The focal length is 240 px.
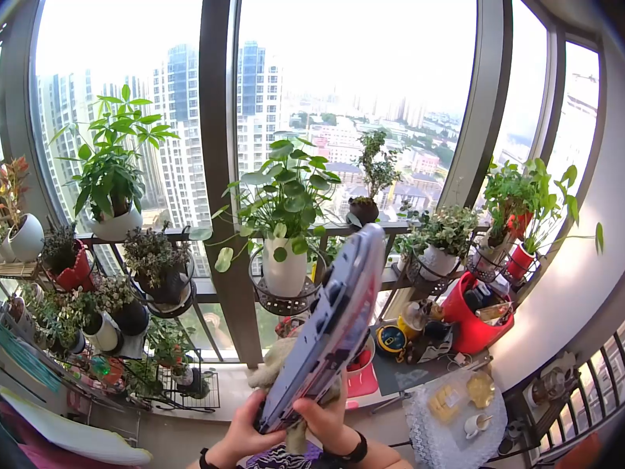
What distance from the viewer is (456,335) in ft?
3.158

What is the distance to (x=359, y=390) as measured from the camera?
96.1 cm

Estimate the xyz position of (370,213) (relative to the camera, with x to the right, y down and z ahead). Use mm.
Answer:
(177, -66, 725)

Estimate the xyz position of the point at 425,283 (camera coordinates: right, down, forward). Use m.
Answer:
(0.425, 0.183, 0.824)

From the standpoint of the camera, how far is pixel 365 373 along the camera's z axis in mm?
969

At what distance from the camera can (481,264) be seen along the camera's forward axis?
0.836m

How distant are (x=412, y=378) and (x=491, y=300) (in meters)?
1.217

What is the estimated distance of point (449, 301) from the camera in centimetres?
108.3

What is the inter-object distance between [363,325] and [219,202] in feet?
1.732

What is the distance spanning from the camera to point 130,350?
0.568 m

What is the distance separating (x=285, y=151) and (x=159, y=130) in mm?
391

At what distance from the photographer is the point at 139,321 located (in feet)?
2.063

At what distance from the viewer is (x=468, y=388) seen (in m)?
0.802

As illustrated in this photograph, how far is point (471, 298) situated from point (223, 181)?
111.6 cm

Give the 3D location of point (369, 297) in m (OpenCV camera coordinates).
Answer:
(0.045, 0.049, 0.180)

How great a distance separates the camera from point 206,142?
50.9 cm
